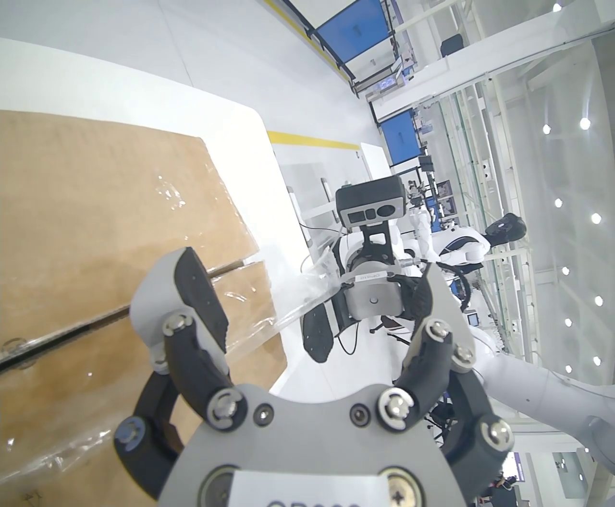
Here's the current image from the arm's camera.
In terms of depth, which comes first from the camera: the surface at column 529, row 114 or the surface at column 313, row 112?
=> That would be the surface at column 313, row 112.
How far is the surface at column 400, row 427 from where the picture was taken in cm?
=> The depth is 5.4 cm.
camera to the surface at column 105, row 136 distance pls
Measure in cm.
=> Close to 13.8 cm.
